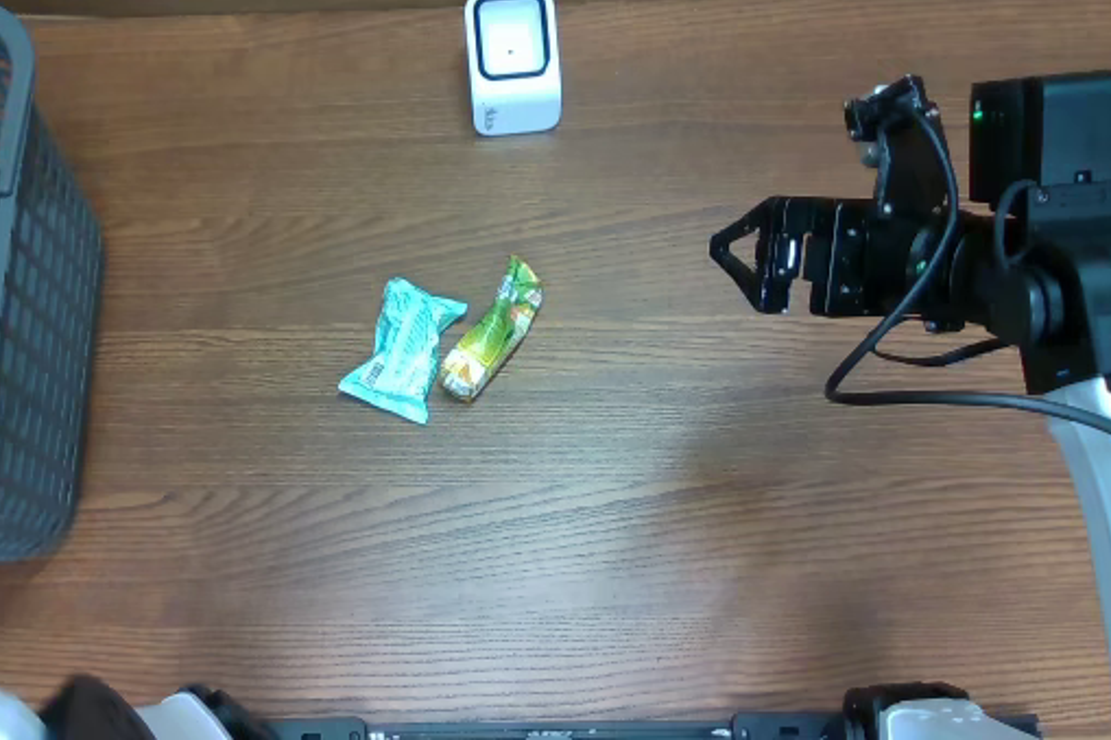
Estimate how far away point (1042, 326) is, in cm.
42.0
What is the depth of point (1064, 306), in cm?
41.7
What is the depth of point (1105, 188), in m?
0.453
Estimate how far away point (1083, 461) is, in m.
0.423
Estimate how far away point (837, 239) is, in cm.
55.2
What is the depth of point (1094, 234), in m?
0.458
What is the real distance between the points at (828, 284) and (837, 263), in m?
0.013
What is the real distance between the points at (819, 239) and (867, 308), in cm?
5.3
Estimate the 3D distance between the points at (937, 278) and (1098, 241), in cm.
9.9
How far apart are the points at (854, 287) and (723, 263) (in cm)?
8.4
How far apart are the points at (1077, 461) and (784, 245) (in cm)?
19.0
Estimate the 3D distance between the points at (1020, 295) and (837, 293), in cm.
13.8
